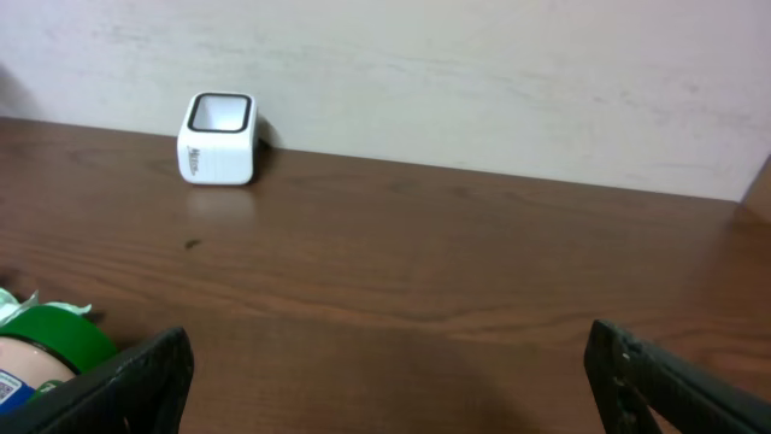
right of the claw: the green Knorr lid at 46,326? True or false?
False.
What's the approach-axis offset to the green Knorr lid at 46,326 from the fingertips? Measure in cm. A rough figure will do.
10
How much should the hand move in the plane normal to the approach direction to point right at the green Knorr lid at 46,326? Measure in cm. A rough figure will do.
19 left / 7 down
